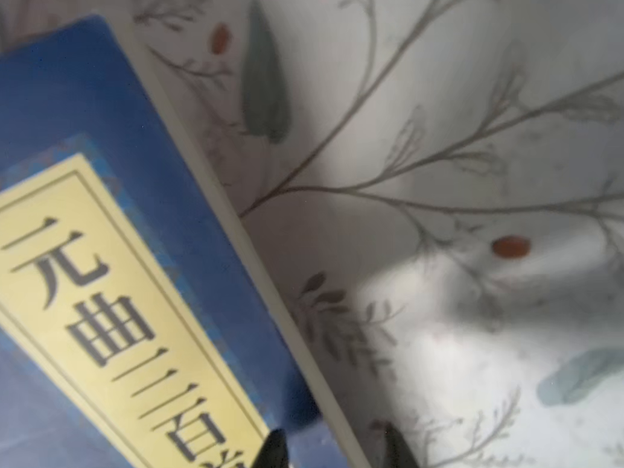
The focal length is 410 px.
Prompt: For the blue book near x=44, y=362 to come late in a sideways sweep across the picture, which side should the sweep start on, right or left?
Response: right

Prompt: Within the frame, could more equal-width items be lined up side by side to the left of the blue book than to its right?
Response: no

